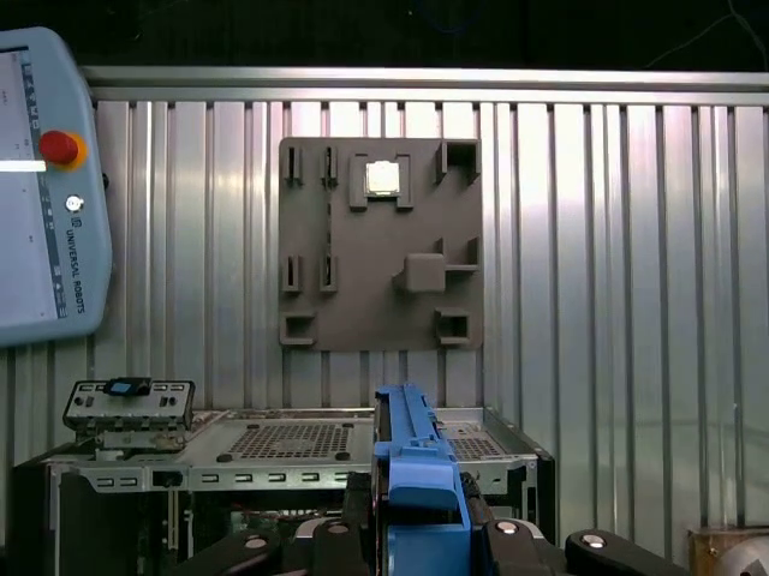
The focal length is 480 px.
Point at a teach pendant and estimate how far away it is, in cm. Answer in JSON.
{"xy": [48, 204], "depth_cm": 44.4}
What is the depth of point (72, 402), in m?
0.351
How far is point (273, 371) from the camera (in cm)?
48.1
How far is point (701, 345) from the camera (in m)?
0.500
